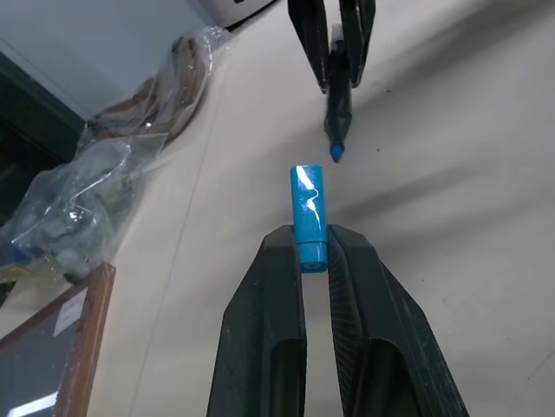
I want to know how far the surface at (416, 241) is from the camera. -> 17.7 cm, roughly.
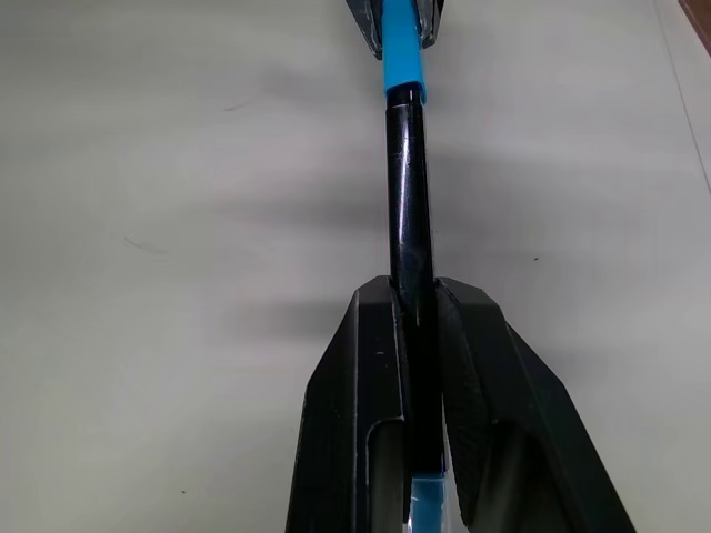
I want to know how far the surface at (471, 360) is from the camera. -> 6.6 cm, roughly.
